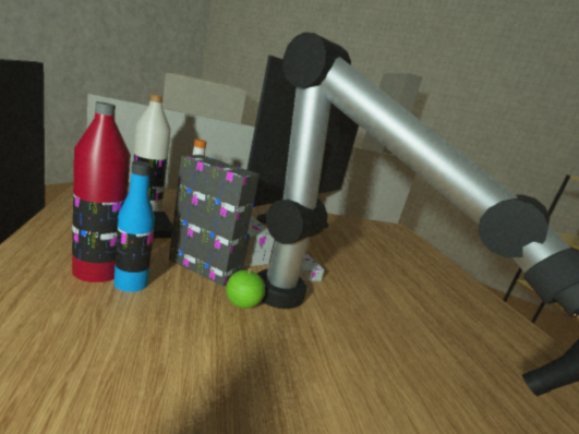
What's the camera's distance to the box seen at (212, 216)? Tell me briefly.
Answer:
It's 718 mm away.
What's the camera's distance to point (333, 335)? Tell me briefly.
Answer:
It's 674 mm away.
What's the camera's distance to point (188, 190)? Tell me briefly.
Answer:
It's 731 mm away.
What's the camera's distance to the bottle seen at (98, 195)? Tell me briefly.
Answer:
It's 598 mm away.
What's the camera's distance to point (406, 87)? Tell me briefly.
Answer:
It's 2080 mm away.
